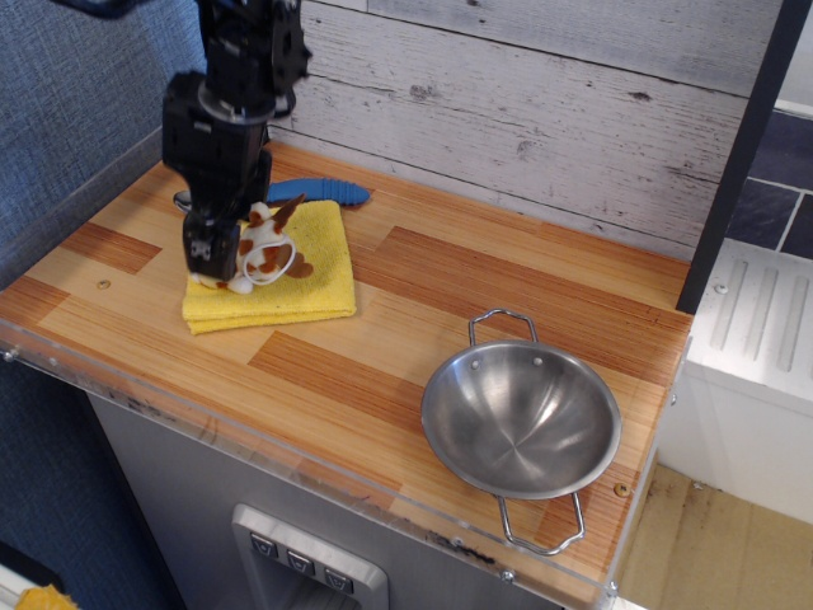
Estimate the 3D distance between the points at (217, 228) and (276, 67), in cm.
9.4
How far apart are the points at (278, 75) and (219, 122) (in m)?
0.04
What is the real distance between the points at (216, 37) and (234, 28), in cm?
1.3
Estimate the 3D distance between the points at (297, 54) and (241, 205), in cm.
13.5
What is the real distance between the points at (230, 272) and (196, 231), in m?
0.04
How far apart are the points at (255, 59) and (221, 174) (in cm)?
7.8
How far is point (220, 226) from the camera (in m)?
0.42
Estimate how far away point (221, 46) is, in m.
0.37
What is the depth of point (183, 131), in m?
0.41
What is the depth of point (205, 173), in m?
0.42
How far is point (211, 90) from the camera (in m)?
0.39
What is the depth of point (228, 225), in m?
0.42
